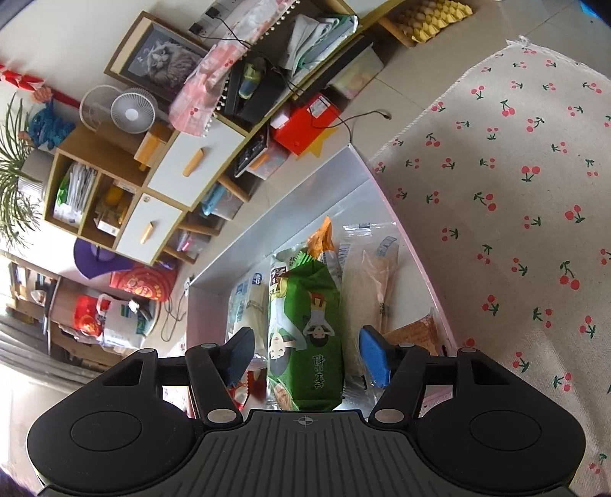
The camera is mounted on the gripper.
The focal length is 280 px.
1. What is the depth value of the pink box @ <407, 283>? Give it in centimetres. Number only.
18.9
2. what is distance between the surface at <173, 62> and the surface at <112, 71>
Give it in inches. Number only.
10.1
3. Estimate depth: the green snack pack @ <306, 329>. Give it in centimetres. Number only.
16.7
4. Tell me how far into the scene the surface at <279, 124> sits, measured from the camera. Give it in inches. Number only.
34.6
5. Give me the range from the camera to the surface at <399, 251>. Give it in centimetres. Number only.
20.0
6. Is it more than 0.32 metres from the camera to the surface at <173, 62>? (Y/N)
Y.
